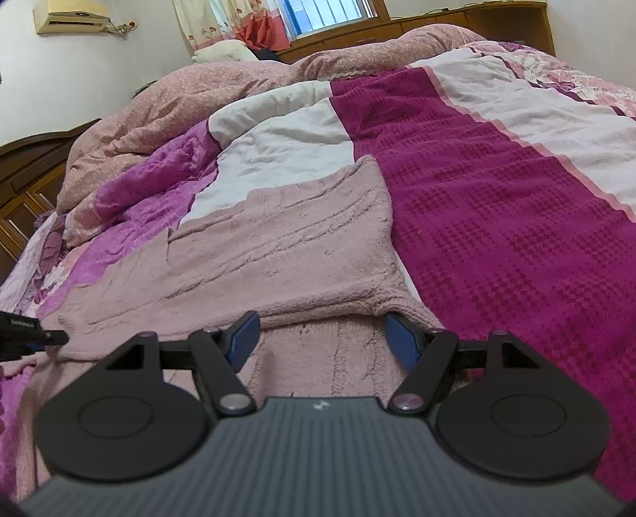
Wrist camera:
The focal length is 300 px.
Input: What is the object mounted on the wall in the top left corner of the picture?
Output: An air conditioner
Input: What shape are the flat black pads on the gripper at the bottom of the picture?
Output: Round
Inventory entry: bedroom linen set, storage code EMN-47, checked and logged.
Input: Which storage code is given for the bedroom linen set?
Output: The storage code for the bedroom linen set is EMN-47.
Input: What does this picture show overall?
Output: A gripper's view of a bed with colourful bedding and a pink knitted garment laid out on it, in a room with a window.
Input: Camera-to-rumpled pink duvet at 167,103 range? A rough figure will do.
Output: From the viewpoint of this photo, the rumpled pink duvet at 167,103 is 72 centimetres away.
